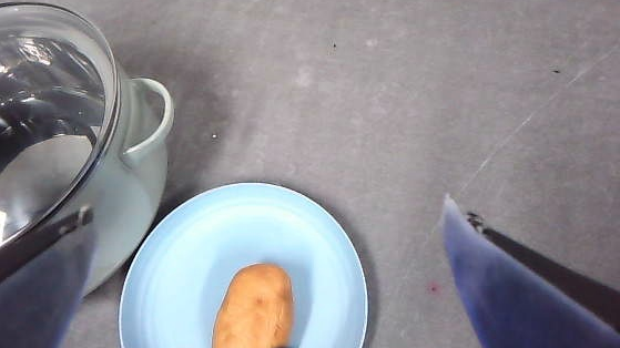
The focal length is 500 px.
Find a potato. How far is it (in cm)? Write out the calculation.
Pixel: (254, 320)
Edges: (216, 319), (289, 336)
Span in pixels = √((289 − 216)² + (336 − 319)²) = 75 px
Real span ≈ 5.4 cm
Depth = focal length × real span / span in pixels = 500 × 5.4 / 75 = 36.0 cm
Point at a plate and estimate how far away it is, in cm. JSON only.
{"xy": [234, 226], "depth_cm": 45.0}
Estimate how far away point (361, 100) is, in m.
0.513
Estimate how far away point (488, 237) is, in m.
0.112
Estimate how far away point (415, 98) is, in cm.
50.7
